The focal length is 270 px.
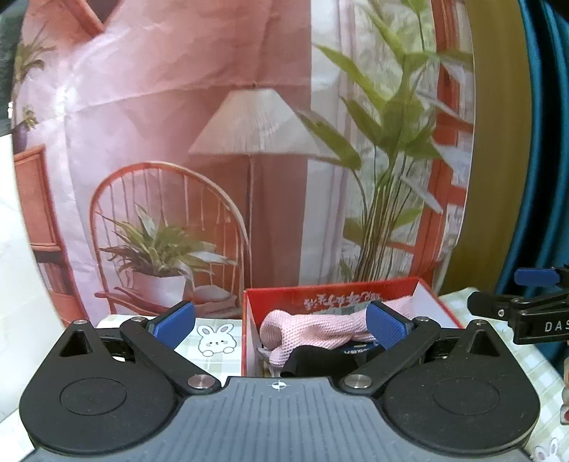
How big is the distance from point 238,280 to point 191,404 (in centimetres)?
53.8

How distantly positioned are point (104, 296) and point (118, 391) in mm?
723

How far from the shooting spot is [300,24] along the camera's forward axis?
38.4 cm

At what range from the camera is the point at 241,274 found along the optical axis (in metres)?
0.571

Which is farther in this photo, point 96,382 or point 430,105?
point 430,105

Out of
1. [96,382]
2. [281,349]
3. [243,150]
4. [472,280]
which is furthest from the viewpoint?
[472,280]

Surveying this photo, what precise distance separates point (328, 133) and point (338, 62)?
5.82 inches

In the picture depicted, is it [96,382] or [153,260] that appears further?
[153,260]

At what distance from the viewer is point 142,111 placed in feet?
1.402

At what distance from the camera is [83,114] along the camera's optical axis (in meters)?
0.417

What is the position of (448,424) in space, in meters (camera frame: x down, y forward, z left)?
(0.040, 0.036, -0.035)

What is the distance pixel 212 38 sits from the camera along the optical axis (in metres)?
0.387

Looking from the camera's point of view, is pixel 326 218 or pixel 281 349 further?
pixel 326 218

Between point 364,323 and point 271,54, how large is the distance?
0.484 meters

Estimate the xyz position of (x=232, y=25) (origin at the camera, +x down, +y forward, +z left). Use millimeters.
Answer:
(-402, 379, 98)

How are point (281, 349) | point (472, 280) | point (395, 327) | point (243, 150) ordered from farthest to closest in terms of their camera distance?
point (472, 280), point (243, 150), point (281, 349), point (395, 327)

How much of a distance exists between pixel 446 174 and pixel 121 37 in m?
0.780

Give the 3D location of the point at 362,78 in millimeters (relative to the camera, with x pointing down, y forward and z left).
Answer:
(-306, 429, -153)

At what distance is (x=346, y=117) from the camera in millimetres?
451

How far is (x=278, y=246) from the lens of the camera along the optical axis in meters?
0.554

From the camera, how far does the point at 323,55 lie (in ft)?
1.338

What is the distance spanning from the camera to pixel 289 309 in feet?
1.363

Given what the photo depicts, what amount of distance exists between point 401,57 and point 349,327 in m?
0.517
